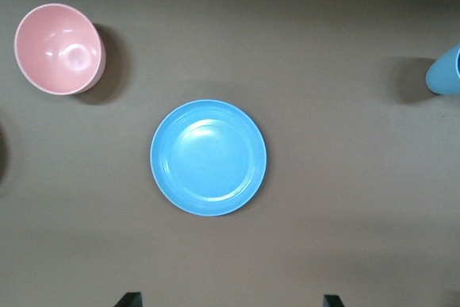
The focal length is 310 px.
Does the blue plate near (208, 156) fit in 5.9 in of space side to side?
No

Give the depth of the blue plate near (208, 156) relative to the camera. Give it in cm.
54.2

